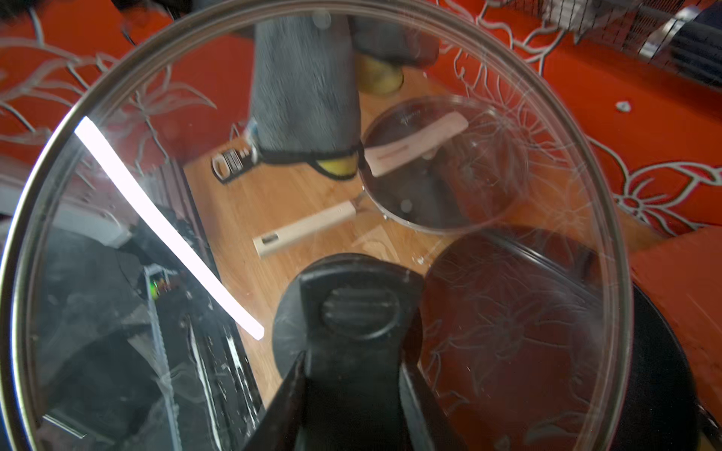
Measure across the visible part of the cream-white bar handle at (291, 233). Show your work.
True span ≈ 16.8 cm
Opposite edges: (255, 248), (356, 208)
Span in pixels = sqrt((356 - 255)^2 + (248 - 208)^2) = 109 px
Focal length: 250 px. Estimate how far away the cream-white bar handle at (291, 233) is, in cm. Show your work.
Distance = focal length * true span / span in pixels = 250 * 16.8 / 109 = 38.5 cm
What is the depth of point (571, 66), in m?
0.457
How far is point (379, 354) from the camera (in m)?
0.080
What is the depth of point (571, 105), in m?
0.485
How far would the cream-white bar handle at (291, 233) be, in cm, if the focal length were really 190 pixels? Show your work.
Distance = focal length * true span / span in pixels = 190 * 16.8 / 109 = 29.3 cm
